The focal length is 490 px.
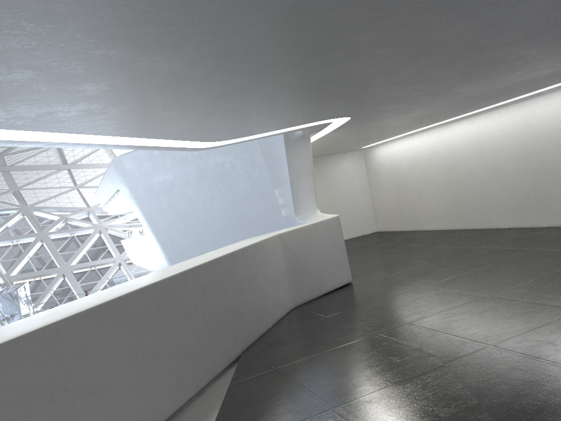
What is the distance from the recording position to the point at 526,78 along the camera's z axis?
10.3 m

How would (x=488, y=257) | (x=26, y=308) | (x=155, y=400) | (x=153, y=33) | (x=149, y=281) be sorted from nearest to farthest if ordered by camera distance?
1. (x=153, y=33)
2. (x=155, y=400)
3. (x=149, y=281)
4. (x=488, y=257)
5. (x=26, y=308)

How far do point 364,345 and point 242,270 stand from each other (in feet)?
8.46

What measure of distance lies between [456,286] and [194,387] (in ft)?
18.3

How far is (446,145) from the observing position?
17.5 metres

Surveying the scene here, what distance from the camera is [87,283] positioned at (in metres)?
45.6

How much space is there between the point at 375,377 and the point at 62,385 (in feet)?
11.7

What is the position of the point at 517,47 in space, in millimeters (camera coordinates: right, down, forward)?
(3506, -2404, 7189)

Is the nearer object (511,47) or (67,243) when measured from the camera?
(511,47)

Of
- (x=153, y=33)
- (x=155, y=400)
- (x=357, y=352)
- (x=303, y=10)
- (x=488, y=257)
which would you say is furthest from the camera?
(x=488, y=257)

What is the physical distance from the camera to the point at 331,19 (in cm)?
433

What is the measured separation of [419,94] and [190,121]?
4880mm

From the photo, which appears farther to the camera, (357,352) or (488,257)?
(488,257)

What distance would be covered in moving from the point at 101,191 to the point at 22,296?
10.6 m

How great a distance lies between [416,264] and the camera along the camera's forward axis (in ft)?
41.8

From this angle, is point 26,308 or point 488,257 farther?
point 26,308

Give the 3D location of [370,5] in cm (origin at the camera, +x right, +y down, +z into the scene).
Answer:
(78, -178, 422)

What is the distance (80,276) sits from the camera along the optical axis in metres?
45.8

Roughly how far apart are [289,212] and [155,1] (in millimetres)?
11862

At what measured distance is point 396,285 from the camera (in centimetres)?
1082

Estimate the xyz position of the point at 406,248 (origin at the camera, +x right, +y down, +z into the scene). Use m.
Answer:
(4.11, 1.23, 15.87)

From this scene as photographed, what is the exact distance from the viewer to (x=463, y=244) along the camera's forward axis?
14397 mm

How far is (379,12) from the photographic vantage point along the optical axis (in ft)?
14.7
